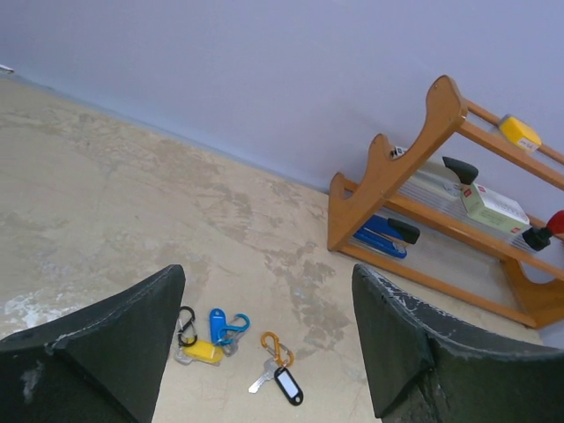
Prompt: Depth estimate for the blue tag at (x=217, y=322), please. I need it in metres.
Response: 0.429 metres

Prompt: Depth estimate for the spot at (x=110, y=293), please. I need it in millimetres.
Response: 398 millimetres

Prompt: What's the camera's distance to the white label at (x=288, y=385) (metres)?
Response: 0.421 metres

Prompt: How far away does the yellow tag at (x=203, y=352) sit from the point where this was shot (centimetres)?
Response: 40.0 centimetres

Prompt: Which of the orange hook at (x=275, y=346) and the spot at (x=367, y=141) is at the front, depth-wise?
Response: the orange hook at (x=275, y=346)

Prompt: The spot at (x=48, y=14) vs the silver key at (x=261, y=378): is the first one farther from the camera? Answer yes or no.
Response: yes

